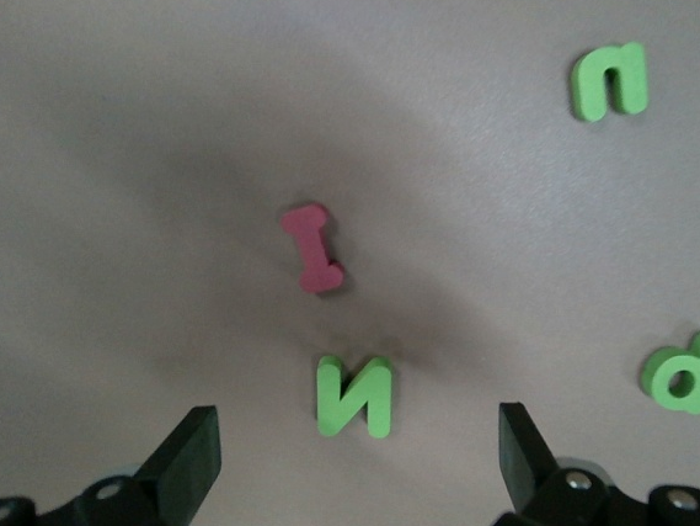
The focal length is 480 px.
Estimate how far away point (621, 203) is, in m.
0.179
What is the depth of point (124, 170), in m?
0.180
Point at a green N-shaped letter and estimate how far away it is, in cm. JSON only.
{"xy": [368, 391], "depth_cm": 18.7}
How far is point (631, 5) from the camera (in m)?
0.167
